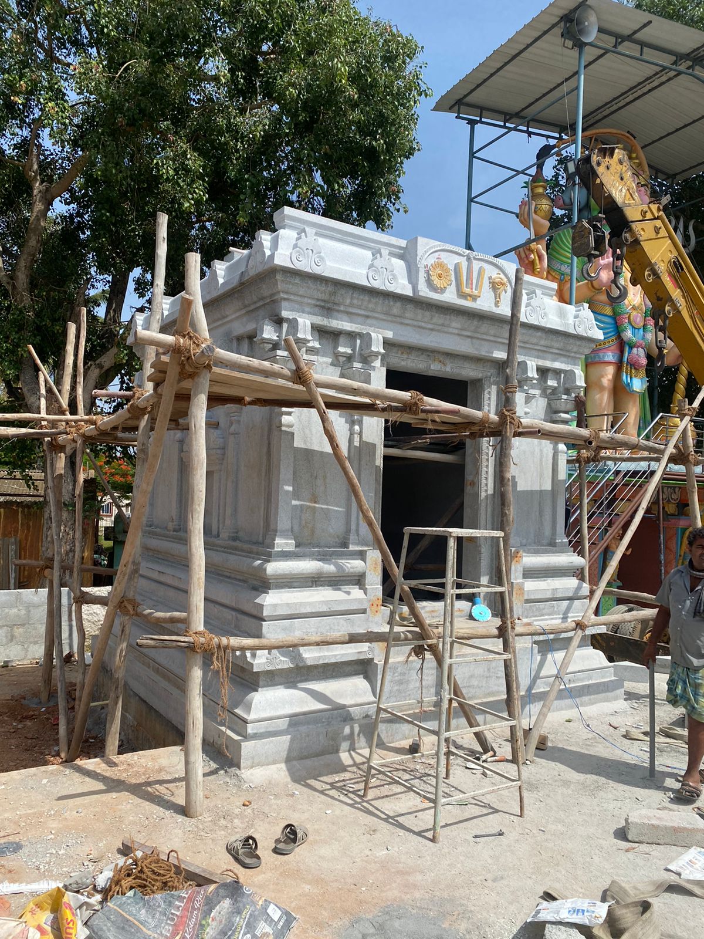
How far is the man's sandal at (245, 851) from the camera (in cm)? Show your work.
Edges: (225, 849), (258, 849)
Real span ≈ 19.7 cm
Span in pixels = 258 − 225 = 33 px
Focal length ≈ 700 px
Distance from the camera = focal length × real span / span in pixels = 700 × 19.7 / 33 = 417.9 cm
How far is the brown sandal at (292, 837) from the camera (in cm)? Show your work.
Edges: (299, 825), (281, 855)
Real span ≈ 21.9 cm
Span in pixels = √((299 − 281)² + (855 − 825)²) = 35 px
Distance from the camera = focal length × real span / span in pixels = 700 × 21.9 / 35 = 438.0 cm
